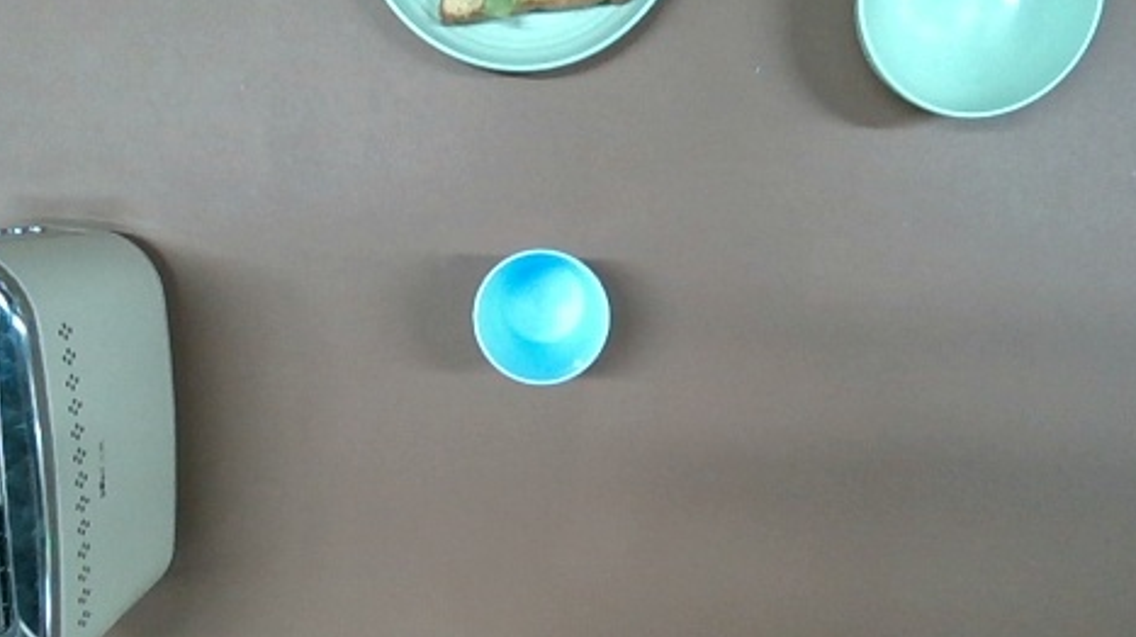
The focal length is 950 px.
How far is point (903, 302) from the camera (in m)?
0.61
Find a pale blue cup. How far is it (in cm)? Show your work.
Pixel: (543, 309)
Endpoints: (473, 316), (609, 316)
Size in the image = 609 − 473 = 136 px
Physical size ≈ 8.5 cm
Depth = focal length × physical size ÷ size in the image = 950 × 8.5 ÷ 136 = 59.4 cm
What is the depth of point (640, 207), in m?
0.60
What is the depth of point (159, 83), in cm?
59.8
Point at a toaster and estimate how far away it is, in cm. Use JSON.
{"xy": [8, 358], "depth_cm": 45.3}
